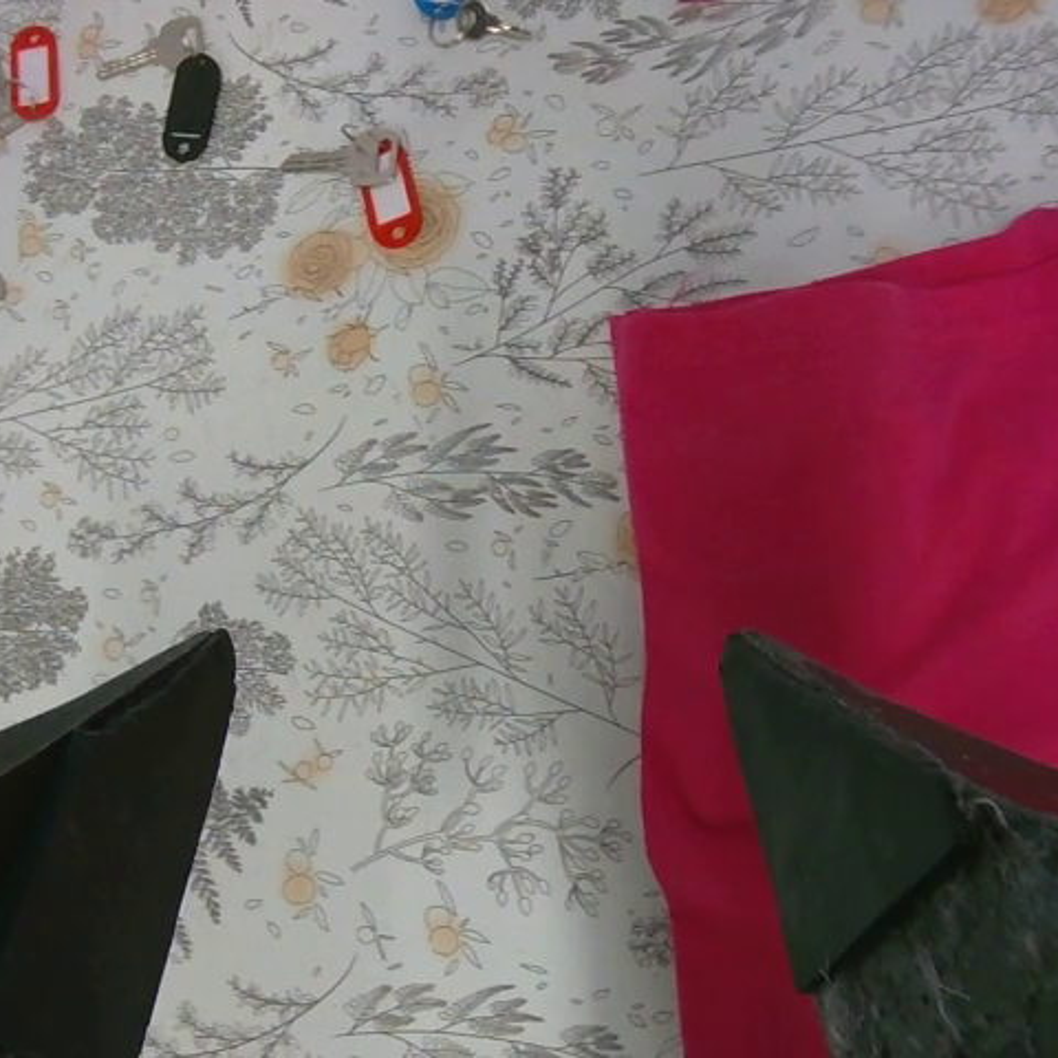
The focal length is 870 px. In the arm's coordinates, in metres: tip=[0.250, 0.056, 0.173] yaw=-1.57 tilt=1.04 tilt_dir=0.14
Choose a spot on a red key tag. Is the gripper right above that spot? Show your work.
Red key tag: pixel (31, 49)
Spot straight below the gripper: (589, 657)
Offset right in the picture ≈ -0.253 m
Offset up in the picture ≈ 0.280 m
Picture right, in the arm's axes = (cos(yaw), sin(yaw)) = (cos(-1.57), sin(-1.57)) = (0.001, -1.000)
Picture up, in the arm's axes = (-sin(yaw), cos(yaw)) = (1.000, 0.001)
Move = offset right × picture right + offset up × picture up = -0.253 × (0.001, -1.000) + 0.280 × (1.000, 0.001) = (0.280, 0.253) m
New position = tip + move = (0.250, 0.056) + (0.280, 0.253) = (0.530, 0.309) m
Length of the move = √(0.280² + 0.253²) = 0.377 m
Lined up (within 0.02 m)? 0.377 ≥ 0.02, so no
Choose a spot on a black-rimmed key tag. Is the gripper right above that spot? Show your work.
Black-rimmed key tag: pixel (199, 76)
Spot straight below the gripper: (589, 657)
Offset right in the picture ≈ -0.165 m
Offset up in the picture ≈ 0.252 m
Picture right, in the arm's axes = (cos(yaw), sin(yaw)) = (cos(-1.57), sin(-1.57)) = (0.001, -1.000)
Picture up, in the arm's axes = (-sin(yaw), cos(yaw)) = (1.000, 0.001)
Move = offset right × picture right + offset up × picture up = -0.165 × (0.001, -1.000) + 0.252 × (1.000, 0.001) = (0.252, 0.165) m
New position = tip + move = (0.250, 0.056) + (0.252, 0.165) = (0.502, 0.221) m
Length of the move = √(0.252² + 0.165²) = 0.301 m
Lined up (within 0.02 m)? 0.301 ≥ 0.02, so no
